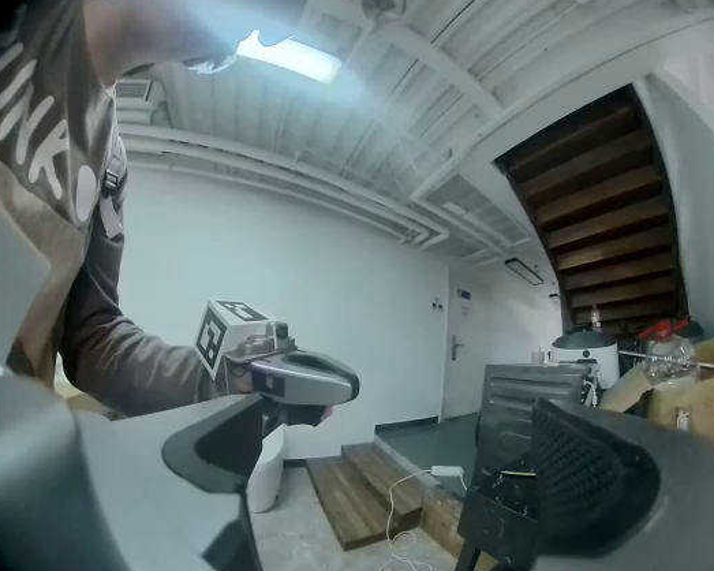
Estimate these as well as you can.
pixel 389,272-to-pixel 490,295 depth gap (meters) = 0.8
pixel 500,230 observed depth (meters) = 2.4
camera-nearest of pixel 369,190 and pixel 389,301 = pixel 369,190
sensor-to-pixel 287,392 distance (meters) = 0.2
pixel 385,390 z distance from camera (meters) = 2.0
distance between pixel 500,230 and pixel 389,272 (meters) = 1.7
